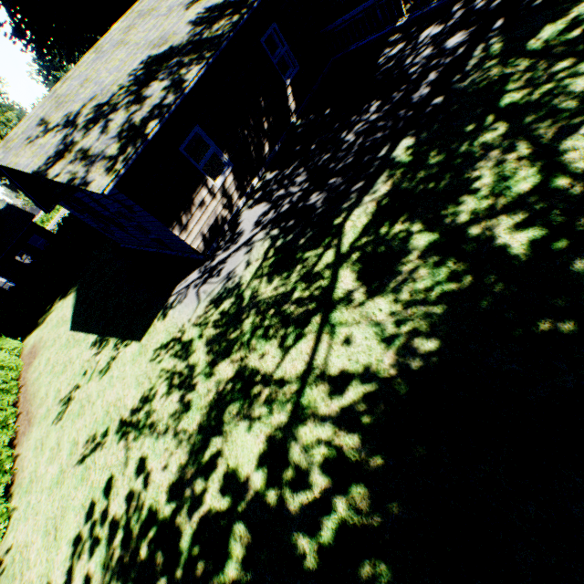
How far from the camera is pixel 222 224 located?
9945 mm

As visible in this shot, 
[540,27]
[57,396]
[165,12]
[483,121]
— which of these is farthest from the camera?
[57,396]

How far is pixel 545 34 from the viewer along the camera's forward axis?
6.10 meters

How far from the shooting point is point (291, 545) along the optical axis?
13.1ft

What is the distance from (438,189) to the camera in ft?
18.6

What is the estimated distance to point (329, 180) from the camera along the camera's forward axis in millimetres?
8023

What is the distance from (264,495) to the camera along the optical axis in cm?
459

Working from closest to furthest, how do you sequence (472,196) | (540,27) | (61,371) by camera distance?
(472,196) < (540,27) < (61,371)

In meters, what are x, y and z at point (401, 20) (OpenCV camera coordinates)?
(3.75, -9.34, 10.05)

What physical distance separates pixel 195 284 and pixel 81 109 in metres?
6.10

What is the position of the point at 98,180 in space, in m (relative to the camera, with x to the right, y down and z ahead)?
(-4.41, -2.54, 6.64)

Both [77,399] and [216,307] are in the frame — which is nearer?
[216,307]

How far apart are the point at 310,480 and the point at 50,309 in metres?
22.8

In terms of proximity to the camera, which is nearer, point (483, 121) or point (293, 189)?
point (483, 121)

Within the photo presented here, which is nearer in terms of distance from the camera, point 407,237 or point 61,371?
point 407,237

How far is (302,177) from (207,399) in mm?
6770

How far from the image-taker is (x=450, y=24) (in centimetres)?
849

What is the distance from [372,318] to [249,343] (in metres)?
2.88

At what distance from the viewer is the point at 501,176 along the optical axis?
16.4 ft

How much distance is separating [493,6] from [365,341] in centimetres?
968

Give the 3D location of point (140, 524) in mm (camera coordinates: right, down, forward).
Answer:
(-2968, 4564, 5738)

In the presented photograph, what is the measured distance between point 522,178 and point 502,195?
398 mm

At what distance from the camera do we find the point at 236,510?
15.5 ft
